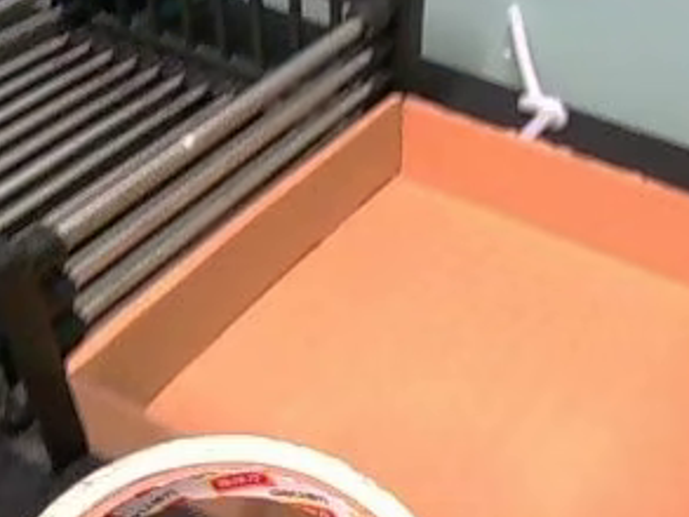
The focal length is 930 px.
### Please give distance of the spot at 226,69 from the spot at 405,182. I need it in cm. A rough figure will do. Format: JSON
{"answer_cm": 12}

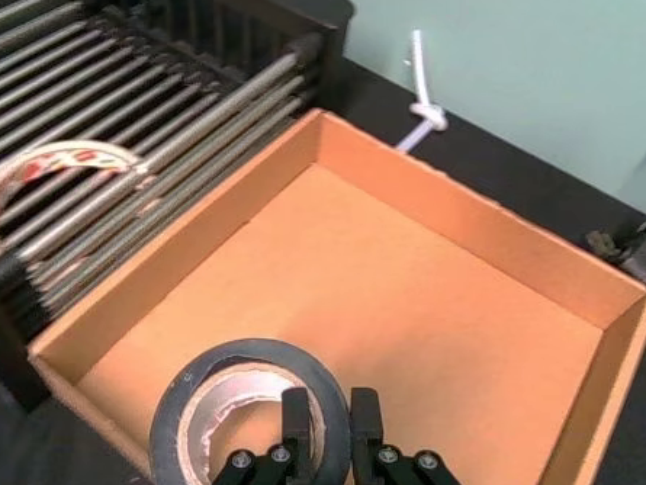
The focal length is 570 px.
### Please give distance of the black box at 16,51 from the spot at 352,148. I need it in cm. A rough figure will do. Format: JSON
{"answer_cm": 24}

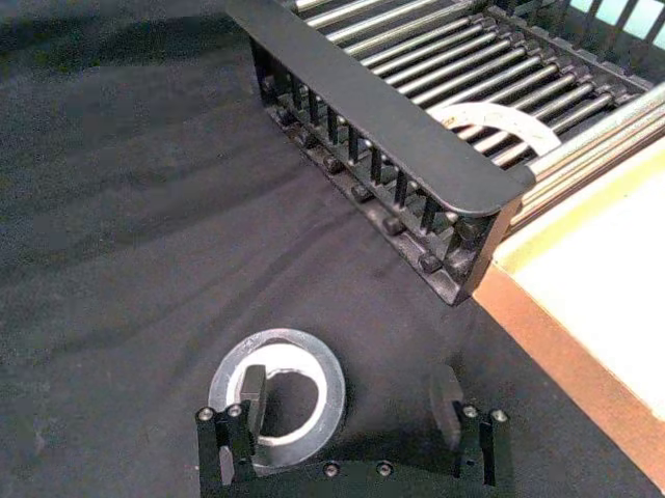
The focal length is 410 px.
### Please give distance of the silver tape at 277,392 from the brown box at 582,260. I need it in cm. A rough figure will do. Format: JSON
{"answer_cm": 18}

